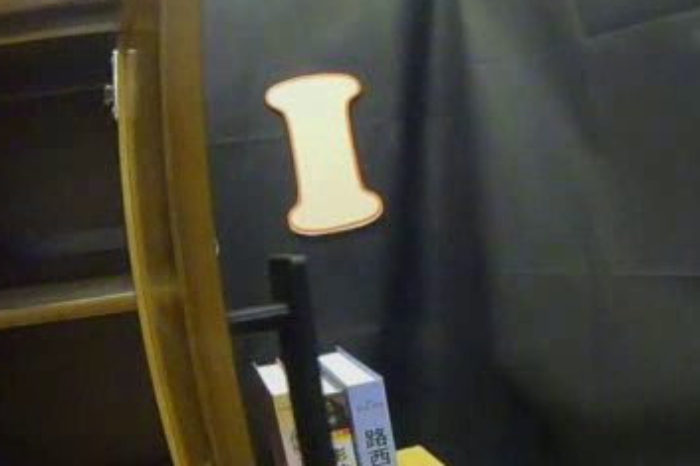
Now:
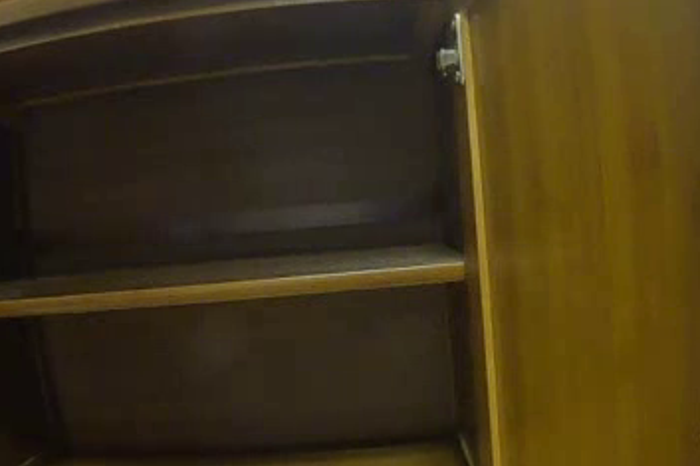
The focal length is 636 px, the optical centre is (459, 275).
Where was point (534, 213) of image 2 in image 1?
[150, 243]
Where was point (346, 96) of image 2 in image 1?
[66, 125]
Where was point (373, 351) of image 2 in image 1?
[108, 377]
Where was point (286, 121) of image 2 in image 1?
[13, 153]
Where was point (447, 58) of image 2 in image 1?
[110, 92]
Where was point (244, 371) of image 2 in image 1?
out of view
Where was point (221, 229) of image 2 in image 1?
out of view
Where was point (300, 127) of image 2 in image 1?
[25, 158]
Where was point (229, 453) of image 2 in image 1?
out of view
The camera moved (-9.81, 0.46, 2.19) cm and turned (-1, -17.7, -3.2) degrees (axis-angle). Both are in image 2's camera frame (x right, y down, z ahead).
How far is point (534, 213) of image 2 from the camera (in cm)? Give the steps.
Match in image 1: (150, 243)
Lens distortion: too large to triangulate
Estimated depth ≈ 31.8 cm
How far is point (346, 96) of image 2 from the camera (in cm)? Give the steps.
Match in image 1: (66, 125)
Lens distortion: too large to triangulate
Estimated depth ≈ 66.5 cm
